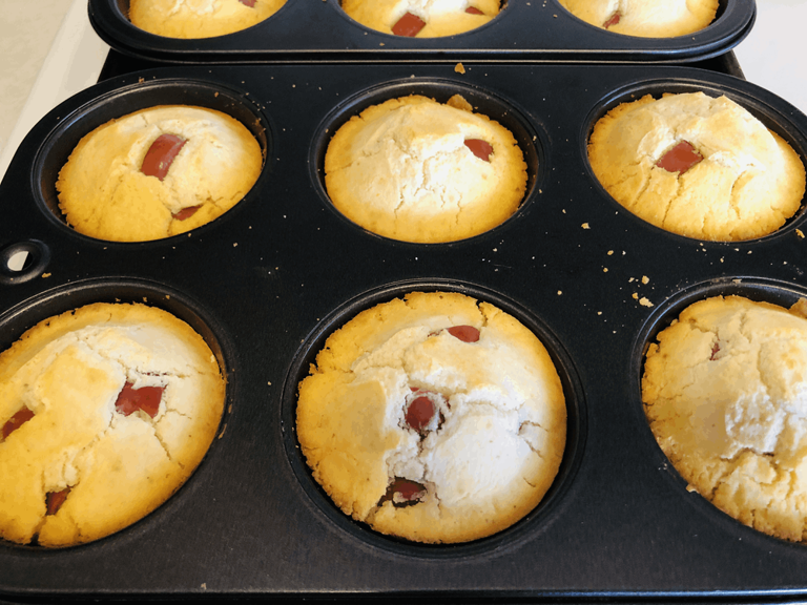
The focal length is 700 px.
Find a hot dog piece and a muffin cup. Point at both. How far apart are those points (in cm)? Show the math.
Hot dog piece: pixel (139, 399), depth ~ 17.1 cm
Muffin cup: pixel (408, 545), depth ~ 15.5 cm
Offset in the image plane ~ 7.2 cm
Depth offset = 17.1 - 15.5 = 1.6 cm
Distance = sqrt(offset in the image plane**2 + depth offset**2) = sqrt(7.2**2 + 1.6**2) = 7.4 cm
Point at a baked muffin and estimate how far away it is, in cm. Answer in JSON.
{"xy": [434, 418], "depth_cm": 16.5}
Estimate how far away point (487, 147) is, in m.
0.214
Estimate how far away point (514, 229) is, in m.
0.195
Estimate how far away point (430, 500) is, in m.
0.161
